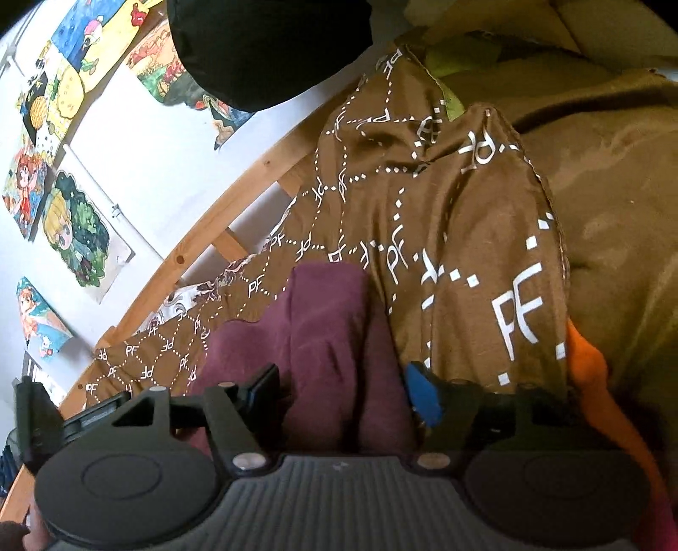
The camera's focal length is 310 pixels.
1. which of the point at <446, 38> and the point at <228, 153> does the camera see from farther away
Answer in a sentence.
The farther one is the point at <228, 153>.
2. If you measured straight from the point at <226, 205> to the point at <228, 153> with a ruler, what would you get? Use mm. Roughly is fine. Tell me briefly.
Roughly 121 millimetres.
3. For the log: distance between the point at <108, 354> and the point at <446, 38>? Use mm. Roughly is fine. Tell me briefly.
roughly 822 millimetres
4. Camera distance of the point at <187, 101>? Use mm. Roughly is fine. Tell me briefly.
515 millimetres or so.
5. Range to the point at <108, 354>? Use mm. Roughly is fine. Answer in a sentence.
It's about 543 millimetres away.
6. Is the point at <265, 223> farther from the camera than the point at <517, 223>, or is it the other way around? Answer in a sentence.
It would be the point at <265, 223>.
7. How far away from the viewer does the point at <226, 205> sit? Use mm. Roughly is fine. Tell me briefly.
Approximately 565 millimetres.
